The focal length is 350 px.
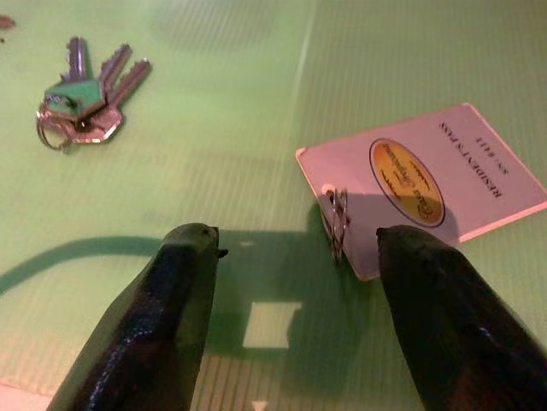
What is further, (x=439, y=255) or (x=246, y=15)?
(x=246, y=15)

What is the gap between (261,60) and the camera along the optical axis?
0.157 metres

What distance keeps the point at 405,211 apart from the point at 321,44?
0.095 meters

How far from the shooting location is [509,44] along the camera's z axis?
16.7 centimetres

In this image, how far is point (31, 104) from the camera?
0.453 feet

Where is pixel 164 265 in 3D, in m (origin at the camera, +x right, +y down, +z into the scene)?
(-0.023, 0.013, 0.072)

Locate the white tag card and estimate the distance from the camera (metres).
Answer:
(427, 184), 0.123 metres

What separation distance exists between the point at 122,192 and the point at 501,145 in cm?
14.5

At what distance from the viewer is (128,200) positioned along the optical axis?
0.123m

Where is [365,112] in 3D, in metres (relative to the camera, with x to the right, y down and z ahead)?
(0.039, -0.039, 0.147)

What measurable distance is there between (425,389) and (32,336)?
0.352 ft

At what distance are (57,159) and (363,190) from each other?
4.44 inches

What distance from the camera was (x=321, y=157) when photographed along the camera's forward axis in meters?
0.125

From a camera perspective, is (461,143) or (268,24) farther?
(268,24)

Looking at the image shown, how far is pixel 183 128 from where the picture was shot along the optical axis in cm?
13.8

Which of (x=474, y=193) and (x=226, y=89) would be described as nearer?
(x=474, y=193)

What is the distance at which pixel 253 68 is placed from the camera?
15.5cm

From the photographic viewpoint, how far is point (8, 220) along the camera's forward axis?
0.117 metres
